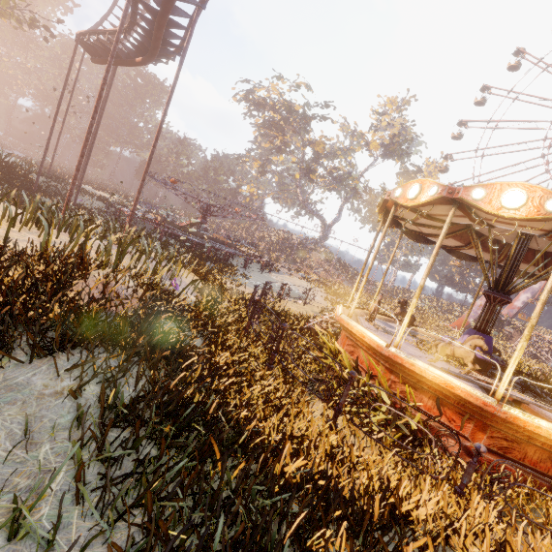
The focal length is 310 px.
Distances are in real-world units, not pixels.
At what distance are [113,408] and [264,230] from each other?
58.9 m

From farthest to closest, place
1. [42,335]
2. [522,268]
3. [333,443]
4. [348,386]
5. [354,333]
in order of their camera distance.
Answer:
[522,268], [354,333], [348,386], [333,443], [42,335]

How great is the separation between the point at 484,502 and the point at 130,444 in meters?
5.90

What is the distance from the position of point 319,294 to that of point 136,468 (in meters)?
21.1

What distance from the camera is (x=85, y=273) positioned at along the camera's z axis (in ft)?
17.2

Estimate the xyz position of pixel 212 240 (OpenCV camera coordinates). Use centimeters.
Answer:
(-481, -269, 2329)

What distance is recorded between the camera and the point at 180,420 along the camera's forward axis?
300cm

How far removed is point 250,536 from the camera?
1.92 meters

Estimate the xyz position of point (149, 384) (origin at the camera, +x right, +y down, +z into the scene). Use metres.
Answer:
(-1.58, 1.35, 3.87)

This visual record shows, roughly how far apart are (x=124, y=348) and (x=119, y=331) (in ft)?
0.91

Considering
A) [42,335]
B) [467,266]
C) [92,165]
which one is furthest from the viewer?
[92,165]

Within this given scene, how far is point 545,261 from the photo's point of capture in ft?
29.5

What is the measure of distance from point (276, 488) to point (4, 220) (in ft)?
31.0

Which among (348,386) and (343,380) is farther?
(343,380)

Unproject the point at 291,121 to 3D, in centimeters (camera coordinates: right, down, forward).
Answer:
(236, -2323, 4611)

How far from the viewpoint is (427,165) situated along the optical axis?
246ft

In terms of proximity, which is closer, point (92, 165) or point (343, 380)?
point (343, 380)

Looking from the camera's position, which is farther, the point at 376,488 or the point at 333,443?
the point at 333,443

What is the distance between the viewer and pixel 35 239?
308 inches

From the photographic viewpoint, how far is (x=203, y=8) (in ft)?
35.2

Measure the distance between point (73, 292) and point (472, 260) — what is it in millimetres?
13201

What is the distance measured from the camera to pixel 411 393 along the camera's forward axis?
6587 millimetres

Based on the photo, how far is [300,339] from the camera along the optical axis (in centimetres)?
1035
